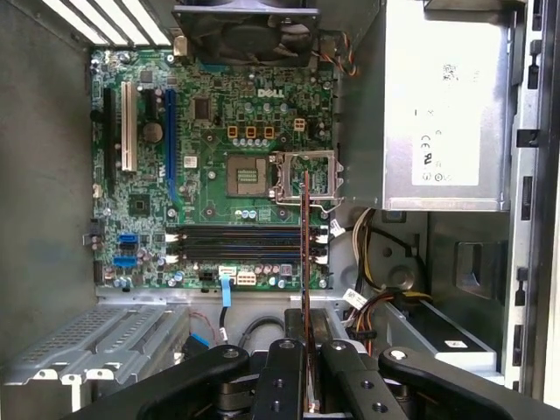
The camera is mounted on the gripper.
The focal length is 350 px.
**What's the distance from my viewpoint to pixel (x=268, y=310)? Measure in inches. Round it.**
Approx. 15 inches.

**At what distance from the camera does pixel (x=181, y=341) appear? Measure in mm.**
Approx. 335 millimeters.

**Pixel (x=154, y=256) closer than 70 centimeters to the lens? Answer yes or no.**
Yes.

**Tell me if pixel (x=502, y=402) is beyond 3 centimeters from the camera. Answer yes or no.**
Yes.

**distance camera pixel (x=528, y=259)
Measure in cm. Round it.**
Approx. 21 centimeters.

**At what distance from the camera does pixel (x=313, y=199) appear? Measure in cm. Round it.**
Approx. 34 centimeters.

